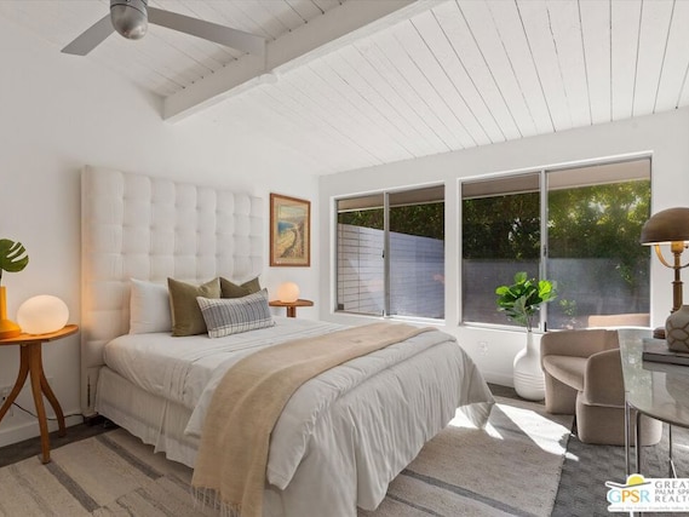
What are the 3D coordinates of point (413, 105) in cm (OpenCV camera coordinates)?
(57, -127, 313)

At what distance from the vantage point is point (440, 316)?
14.4ft

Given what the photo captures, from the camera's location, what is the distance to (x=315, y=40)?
226cm

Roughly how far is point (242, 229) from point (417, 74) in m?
2.21

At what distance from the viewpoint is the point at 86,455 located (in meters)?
2.27

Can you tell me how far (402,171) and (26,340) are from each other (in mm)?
3854

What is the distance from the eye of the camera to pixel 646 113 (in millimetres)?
3189

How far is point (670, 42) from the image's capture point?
226 centimetres

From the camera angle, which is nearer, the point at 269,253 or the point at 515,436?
the point at 515,436

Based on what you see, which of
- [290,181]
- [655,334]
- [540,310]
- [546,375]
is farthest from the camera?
[290,181]

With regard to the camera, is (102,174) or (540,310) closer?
(102,174)

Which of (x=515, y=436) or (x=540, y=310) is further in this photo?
(x=540, y=310)

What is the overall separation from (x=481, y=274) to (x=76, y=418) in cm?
390

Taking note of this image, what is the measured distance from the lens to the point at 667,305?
3139mm

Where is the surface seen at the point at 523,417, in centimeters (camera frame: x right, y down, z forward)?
(140, 124, 299)

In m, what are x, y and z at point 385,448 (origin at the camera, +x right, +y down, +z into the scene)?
(0.19, 0.88, 1.74)

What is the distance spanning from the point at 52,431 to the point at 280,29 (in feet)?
10.4

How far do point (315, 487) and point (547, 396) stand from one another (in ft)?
8.02

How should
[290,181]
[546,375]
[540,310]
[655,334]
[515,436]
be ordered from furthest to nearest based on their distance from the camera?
[290,181], [540,310], [546,375], [515,436], [655,334]

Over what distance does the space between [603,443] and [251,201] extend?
355 centimetres

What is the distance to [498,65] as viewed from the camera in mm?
2513

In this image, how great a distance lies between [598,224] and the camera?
3549 millimetres

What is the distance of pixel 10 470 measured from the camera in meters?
2.09
